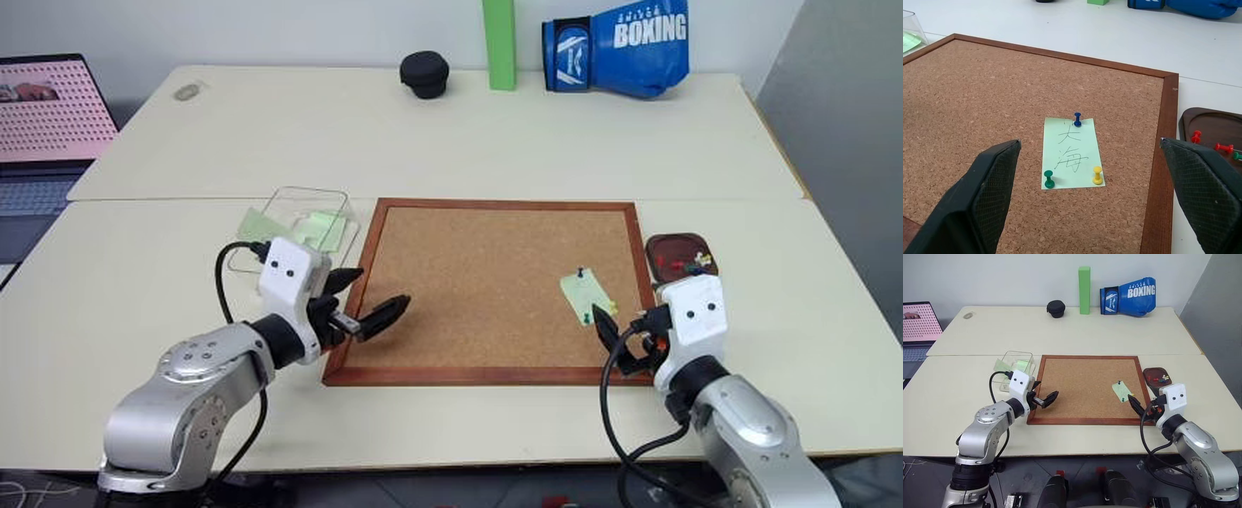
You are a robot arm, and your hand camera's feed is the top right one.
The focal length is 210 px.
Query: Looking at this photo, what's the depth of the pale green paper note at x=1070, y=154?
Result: about 7.2 inches
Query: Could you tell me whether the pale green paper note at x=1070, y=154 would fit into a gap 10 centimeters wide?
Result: yes
